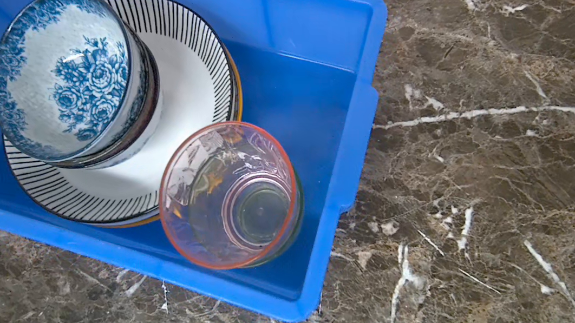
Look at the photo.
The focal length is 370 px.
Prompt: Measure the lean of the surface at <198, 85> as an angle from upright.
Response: roughly 76°

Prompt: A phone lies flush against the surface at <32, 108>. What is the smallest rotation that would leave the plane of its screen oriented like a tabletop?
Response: roughly 59°

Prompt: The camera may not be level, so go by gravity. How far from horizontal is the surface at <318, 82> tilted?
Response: roughly 0°

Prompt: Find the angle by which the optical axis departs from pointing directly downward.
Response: roughly 19°

